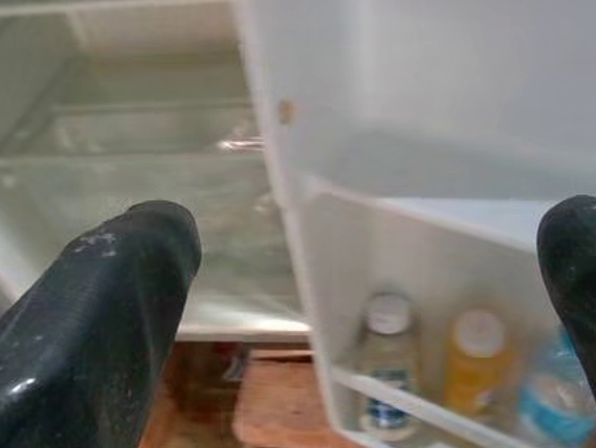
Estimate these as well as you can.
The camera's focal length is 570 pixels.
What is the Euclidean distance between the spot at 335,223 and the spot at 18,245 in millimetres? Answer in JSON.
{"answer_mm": 500}

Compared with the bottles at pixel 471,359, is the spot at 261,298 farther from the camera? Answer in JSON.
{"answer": true}

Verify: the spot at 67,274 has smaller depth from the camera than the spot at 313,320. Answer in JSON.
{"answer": true}

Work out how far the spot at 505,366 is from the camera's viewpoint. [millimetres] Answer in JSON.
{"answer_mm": 457}

